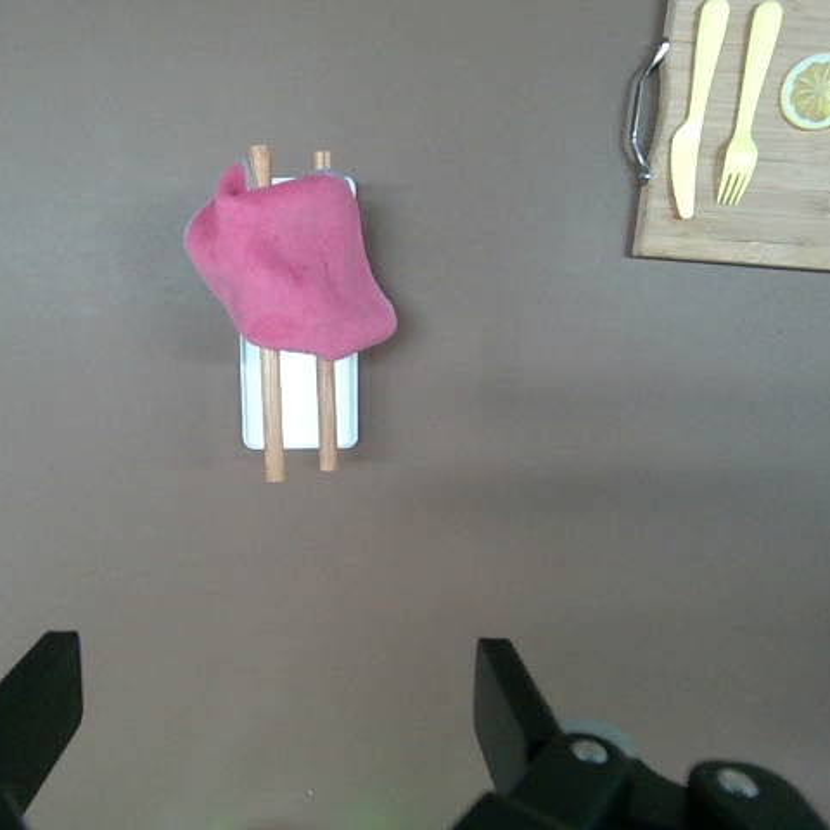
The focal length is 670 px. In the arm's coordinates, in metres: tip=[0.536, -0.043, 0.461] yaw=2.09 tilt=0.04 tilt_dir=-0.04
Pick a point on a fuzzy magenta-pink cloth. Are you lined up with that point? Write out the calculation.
Fuzzy magenta-pink cloth: at (279, 255)
Where the gripper would land: (319, 443)
Gap right in the picture ≈ -0.024 m
Gap up in the picture ≈ 0.140 m
Picture right, in the arm's axes = (cos(yaw), sin(yaw)) = (cos(2.09), sin(2.09)) = (-0.496, 0.868)
Picture up, in the arm's axes = (-sin(yaw), cos(yaw)) = (-0.868, -0.496)
Move = gap right * picture right + gap up * picture up = -0.024 * (-0.496, 0.868) + 0.140 * (-0.868, -0.496) = (-0.110, -0.090) m
New position = tip + move = (0.536, -0.043) + (-0.110, -0.090) = (0.426, -0.133) m
Length of the move = sqrt((-0.110)^2 + (-0.090)^2) = 0.142 m
Lined up (within 0.02 m)? 0.142 >= 0.02, so no
